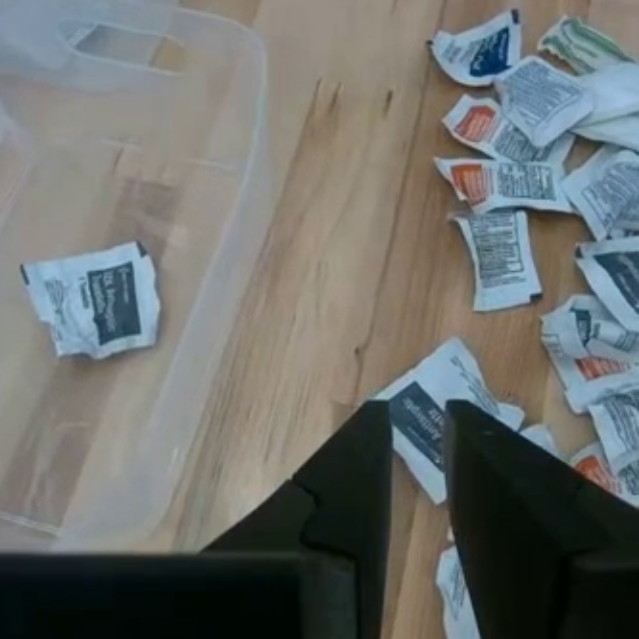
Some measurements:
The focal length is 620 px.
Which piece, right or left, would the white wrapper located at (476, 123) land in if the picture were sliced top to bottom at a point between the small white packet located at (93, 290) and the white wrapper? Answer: Right
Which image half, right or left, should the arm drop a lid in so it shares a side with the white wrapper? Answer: Right
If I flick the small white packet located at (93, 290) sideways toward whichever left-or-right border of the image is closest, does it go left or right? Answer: Left
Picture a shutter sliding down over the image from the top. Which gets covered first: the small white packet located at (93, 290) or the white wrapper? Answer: The white wrapper
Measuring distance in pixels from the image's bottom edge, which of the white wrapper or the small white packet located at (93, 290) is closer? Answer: The small white packet
